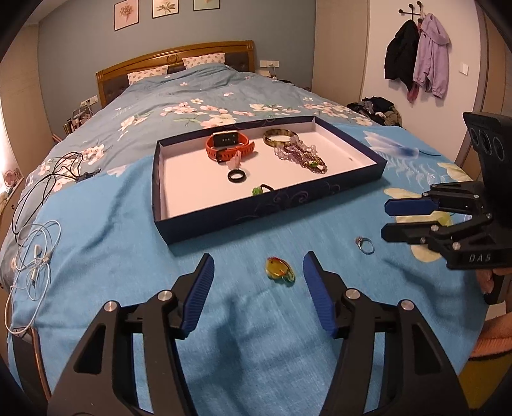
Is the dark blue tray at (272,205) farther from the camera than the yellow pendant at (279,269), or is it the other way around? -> dark blue tray
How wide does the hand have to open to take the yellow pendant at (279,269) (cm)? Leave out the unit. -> 1.7
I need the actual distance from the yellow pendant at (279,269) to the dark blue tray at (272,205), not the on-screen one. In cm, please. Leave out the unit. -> 6.7
